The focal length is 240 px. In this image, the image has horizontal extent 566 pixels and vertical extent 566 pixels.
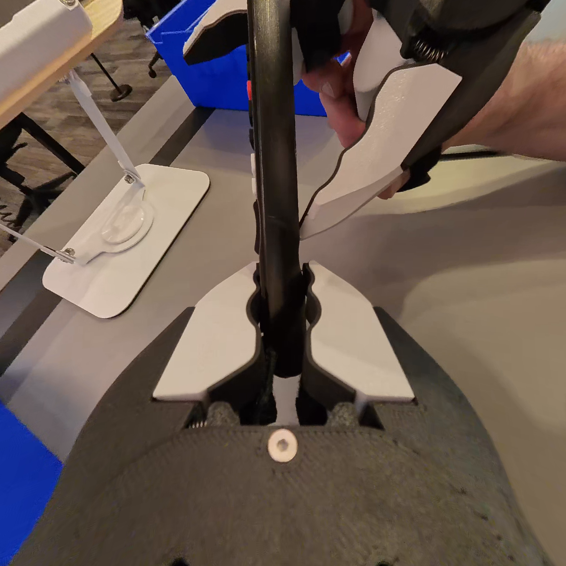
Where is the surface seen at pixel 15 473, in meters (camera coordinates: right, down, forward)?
(-0.196, 0.140, 0.174)

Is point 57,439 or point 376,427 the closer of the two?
point 376,427

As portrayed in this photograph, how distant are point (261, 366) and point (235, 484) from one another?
35mm

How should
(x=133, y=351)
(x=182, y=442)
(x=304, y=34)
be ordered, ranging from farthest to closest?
(x=133, y=351)
(x=304, y=34)
(x=182, y=442)

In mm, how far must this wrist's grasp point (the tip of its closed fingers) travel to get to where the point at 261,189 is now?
53

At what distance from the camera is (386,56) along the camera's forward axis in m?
0.116

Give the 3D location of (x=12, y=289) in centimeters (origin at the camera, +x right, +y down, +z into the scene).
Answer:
(-37.3, 0.9, 32.7)

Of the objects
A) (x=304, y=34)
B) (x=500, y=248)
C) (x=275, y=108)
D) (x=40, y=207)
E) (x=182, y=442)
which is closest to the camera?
(x=182, y=442)

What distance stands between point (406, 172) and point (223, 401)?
0.417 feet

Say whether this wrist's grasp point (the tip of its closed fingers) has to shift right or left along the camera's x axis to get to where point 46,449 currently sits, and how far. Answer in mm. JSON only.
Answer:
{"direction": "left", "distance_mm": 217}

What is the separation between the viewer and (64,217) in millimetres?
374

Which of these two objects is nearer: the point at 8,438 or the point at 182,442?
the point at 182,442

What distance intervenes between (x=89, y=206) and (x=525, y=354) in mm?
542

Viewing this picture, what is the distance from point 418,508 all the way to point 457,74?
14.4cm

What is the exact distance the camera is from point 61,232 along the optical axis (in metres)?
0.358

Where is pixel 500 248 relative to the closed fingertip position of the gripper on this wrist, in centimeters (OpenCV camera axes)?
(18.5, -1.9, 5.9)

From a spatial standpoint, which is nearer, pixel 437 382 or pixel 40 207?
pixel 437 382

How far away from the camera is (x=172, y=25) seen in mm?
358

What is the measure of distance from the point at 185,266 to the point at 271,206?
0.206 meters

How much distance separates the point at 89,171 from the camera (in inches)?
16.43

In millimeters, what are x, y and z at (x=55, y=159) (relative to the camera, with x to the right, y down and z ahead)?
(-2077, -1125, 2166)

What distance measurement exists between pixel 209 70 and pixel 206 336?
16.73 inches

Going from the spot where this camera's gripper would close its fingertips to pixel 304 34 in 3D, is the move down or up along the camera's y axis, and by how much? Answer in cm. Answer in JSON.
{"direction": "up", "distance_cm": 12.6}

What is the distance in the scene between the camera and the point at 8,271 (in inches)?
13.68

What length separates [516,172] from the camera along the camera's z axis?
0.229 metres

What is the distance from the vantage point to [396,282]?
0.211 m

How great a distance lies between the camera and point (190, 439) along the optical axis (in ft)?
0.164
